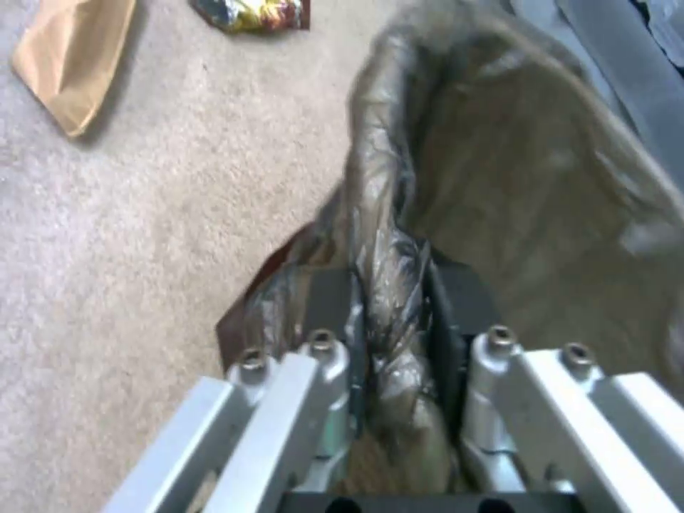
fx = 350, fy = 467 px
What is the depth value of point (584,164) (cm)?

20.9 centimetres

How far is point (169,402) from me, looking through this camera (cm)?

26.0 centimetres

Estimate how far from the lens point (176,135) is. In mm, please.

361 millimetres

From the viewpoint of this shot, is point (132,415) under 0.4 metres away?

yes

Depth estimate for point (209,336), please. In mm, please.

295 millimetres

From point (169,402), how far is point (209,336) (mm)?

50 millimetres

